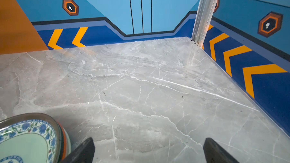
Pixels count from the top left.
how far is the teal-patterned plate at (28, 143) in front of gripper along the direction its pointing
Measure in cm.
Around 3.5 centimetres forward.
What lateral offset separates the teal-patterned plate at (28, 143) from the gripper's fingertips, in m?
Around 0.164 metres to the left.
